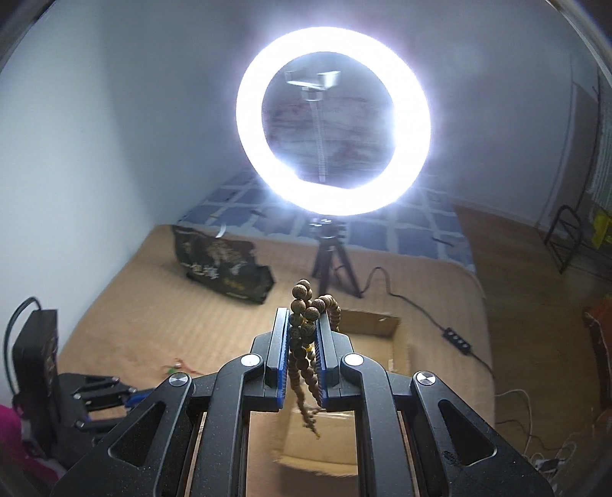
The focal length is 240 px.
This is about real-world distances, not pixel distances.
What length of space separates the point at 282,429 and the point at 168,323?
0.320 meters

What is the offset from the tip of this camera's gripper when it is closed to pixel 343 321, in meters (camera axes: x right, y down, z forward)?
(0.073, 0.080, 0.264)

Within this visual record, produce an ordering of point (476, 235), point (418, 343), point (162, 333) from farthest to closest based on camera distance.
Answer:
1. point (476, 235)
2. point (162, 333)
3. point (418, 343)

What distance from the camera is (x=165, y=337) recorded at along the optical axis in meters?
0.410

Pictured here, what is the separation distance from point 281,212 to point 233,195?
0.870ft

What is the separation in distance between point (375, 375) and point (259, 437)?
12.80 inches

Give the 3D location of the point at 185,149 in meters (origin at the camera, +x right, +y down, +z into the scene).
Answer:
(-0.431, -0.392, 0.743)

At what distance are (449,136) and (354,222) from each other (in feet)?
3.643

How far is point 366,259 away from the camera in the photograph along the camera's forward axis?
0.561 m

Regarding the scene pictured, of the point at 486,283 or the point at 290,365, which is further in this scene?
the point at 486,283

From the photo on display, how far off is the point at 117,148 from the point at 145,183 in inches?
6.42

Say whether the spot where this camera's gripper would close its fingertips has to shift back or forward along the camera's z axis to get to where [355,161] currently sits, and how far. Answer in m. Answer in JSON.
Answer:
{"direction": "forward", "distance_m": 0.141}

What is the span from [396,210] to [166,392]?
0.821 metres

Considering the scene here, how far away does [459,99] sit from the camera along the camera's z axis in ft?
3.138

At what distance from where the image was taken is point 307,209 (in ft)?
1.152

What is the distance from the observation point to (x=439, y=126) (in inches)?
44.57

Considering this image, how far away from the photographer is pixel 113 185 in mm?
496

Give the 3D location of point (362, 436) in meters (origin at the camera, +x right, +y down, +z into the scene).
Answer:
(0.016, 0.049, 0.048)

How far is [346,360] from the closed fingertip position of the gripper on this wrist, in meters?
0.055

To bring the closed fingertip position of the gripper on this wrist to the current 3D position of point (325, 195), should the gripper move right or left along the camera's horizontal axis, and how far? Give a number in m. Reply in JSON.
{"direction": "right", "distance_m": 0.033}

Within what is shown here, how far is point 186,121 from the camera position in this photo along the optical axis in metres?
0.696

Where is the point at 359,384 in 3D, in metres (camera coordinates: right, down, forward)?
(0.019, 0.043, 0.067)

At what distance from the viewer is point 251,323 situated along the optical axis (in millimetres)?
440

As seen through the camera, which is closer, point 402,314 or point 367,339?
point 367,339

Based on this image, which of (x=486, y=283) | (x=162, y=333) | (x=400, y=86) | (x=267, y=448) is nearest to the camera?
(x=400, y=86)

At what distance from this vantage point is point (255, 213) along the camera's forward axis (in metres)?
0.764

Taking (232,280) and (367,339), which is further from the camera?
(232,280)
